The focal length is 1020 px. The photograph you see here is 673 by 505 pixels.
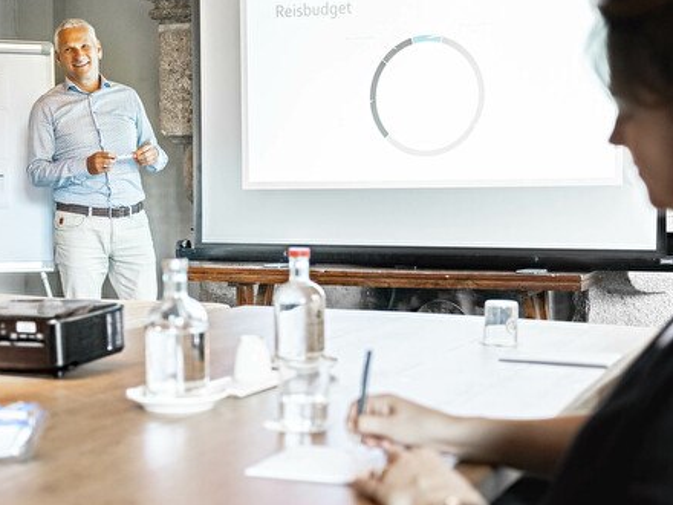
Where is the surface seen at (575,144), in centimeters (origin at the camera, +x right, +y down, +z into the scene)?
(88, -39, 372)

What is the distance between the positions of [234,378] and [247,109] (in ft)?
8.86

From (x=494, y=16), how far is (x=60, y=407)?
2.81 meters

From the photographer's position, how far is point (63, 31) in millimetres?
5082

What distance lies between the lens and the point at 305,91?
4.07 meters

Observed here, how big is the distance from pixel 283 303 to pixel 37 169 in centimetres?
366

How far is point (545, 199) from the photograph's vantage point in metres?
3.79

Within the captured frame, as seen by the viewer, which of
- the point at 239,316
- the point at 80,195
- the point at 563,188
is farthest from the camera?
the point at 80,195

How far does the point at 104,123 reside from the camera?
5064 millimetres

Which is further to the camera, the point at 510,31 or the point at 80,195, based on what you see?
the point at 80,195

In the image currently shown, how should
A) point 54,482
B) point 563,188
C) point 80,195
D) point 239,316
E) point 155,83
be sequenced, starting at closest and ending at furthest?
point 54,482 < point 239,316 < point 563,188 < point 80,195 < point 155,83

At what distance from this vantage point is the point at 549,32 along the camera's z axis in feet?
12.3

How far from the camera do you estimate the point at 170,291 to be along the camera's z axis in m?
1.42

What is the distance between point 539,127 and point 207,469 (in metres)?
2.90

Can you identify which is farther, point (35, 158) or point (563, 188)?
point (35, 158)

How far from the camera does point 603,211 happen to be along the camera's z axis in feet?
12.2

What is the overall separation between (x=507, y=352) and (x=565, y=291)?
213cm

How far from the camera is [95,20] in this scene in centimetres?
622

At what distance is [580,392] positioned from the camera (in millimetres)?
1496

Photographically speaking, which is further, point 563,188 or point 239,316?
point 563,188

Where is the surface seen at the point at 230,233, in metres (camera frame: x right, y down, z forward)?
(-0.44, -0.08, 4.21)

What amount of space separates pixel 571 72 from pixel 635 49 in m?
2.95

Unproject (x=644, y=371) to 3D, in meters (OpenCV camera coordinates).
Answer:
(0.26, 0.10, 0.87)
